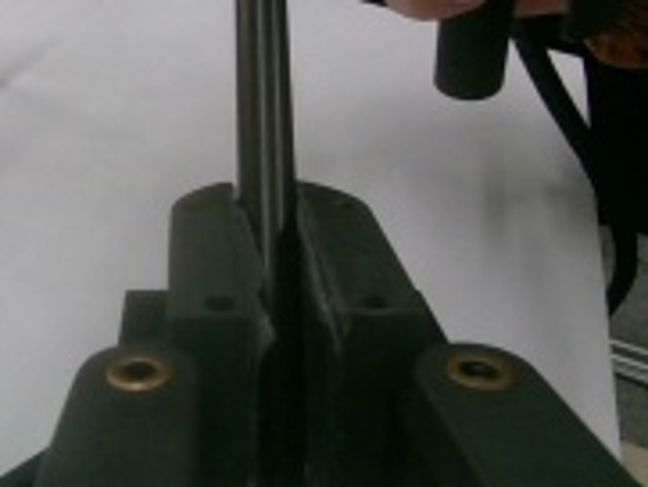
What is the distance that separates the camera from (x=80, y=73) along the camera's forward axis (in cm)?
38.5

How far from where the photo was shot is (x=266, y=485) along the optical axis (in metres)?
0.094

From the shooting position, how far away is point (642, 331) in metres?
1.390

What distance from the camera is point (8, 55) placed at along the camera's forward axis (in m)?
0.381

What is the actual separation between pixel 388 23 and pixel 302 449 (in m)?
0.479

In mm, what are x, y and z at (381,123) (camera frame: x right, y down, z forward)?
(28, -63, 414)

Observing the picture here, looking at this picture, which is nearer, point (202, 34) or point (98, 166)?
point (98, 166)

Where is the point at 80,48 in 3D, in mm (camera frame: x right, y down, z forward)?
(-133, -107, 407)

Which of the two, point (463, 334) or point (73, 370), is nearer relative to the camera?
point (73, 370)

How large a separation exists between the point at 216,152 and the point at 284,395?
0.272m

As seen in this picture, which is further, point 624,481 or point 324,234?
point 324,234

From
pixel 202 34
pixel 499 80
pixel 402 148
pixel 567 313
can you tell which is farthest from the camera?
pixel 202 34

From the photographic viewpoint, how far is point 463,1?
25.3 cm

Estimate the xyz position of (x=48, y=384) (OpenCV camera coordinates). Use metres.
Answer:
(-0.082, 0.043, 0.225)

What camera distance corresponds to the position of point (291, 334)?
9.4 cm

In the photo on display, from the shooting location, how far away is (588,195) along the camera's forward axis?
0.405 meters

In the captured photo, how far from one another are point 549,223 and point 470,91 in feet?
0.359

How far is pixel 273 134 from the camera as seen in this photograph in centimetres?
11.0

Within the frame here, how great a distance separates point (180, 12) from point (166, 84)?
102mm

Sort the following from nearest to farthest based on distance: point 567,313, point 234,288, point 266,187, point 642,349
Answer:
point 234,288, point 266,187, point 567,313, point 642,349

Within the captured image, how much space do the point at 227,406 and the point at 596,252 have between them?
31.1 centimetres

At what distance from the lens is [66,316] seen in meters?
0.248
